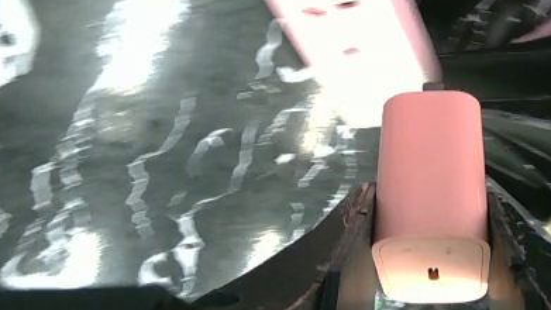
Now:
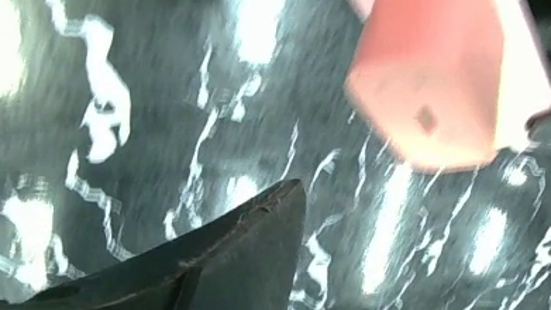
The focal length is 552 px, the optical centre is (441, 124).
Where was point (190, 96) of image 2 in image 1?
[91, 44]
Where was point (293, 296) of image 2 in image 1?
[155, 280]
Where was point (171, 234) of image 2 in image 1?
[40, 187]
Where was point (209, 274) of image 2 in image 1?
on the gripper
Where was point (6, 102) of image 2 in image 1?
out of view
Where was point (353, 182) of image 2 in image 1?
[234, 161]
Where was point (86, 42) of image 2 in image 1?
out of view
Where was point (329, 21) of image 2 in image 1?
[235, 0]
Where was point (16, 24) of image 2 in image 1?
out of view
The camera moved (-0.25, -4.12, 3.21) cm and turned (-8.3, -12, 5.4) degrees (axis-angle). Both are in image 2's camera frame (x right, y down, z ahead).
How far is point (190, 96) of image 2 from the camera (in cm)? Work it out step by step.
In image 1: (91, 44)
Lens distortion: small
Without the rotation = (91, 44) rotated by (8.3, 12, -5.4) degrees = (220, -1)
Parallax in y = -1 - 96 = -97 px
Pixels from centre = -1 - 124 = -125 px
Depth = (focal length * move down - pixels from centre * move ahead) / parallax = (552 * (-4.12) - (-125) * 3.21) / (-97) = (-2274.24 - (-401.25)) / (-97) = -1872.99 / (-97) = 19.3 cm
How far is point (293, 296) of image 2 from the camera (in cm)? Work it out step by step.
In image 1: (155, 280)
Lens distortion: small
Without the rotation = (155, 280) rotated by (8.3, 12, -5.4) degrees = (306, 206)
Parallax in y = 206 - 296 = -90 px
Pixels from centre = 206 - 124 = 82 px
Depth = (focal length * move down - pixels from centre * move ahead) / parallax = (552 * (-4.12) - 82 * 3.21) / (-90) = (-2274.24 - 263.22) / (-90) = -2537.46 / (-90) = 28.2 cm
